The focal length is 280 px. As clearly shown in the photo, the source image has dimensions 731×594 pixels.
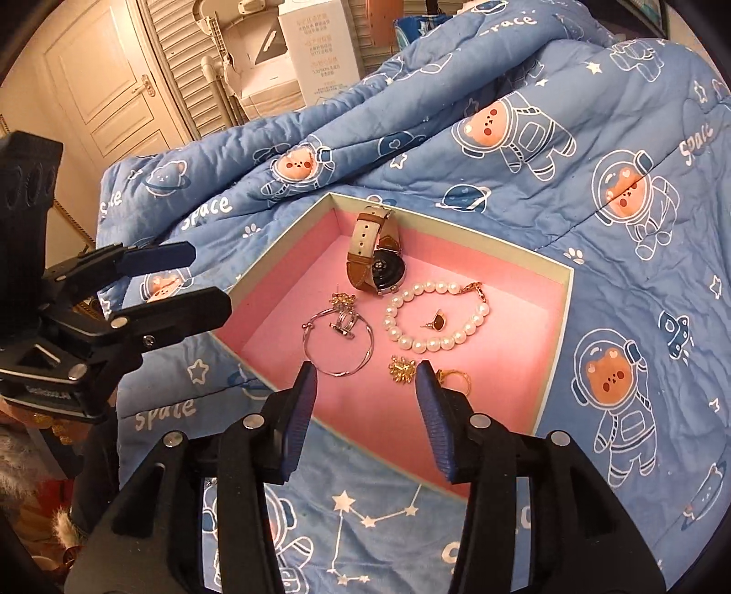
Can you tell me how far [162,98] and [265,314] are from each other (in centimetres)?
206.0

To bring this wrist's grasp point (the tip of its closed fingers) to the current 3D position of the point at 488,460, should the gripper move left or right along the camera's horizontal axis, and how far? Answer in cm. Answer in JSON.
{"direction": "right", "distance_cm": 3.1}

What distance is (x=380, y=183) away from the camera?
28.9cm

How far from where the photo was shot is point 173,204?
0.850 ft

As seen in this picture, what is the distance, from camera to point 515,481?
0.050 metres

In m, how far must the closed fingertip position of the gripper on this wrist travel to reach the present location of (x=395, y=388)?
0.051

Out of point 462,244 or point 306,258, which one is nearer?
point 462,244

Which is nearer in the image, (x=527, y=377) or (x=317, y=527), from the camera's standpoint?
(x=317, y=527)

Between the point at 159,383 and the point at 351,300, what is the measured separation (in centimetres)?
18.6

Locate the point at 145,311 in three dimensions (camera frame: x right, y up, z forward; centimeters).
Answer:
(-8.2, -0.6, 8.2)

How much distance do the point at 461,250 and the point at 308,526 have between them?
21.3cm

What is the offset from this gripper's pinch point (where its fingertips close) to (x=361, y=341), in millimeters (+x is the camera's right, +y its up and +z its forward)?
(-4, 4, 65)

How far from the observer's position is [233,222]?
274mm

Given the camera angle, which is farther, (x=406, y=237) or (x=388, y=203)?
(x=388, y=203)

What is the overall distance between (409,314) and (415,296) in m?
0.016

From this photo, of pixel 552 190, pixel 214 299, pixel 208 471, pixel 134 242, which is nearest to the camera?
pixel 208 471

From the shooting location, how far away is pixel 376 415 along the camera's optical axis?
0.163 metres

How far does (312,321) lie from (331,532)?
15.0 centimetres

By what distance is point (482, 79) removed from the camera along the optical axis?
202mm

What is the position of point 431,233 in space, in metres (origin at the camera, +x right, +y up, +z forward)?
(0.049, 0.045, 0.199)

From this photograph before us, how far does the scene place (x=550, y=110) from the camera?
0.157 m

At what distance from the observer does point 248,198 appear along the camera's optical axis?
0.269m

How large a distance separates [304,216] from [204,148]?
0.566 feet

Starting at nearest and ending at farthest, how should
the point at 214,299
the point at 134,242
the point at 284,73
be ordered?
the point at 214,299, the point at 134,242, the point at 284,73

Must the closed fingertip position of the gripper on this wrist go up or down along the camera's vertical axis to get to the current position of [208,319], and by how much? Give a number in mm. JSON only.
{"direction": "up", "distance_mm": 26}

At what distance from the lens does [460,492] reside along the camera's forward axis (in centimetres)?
12.3

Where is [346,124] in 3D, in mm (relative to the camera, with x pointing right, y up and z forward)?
(-19, 174, 249)
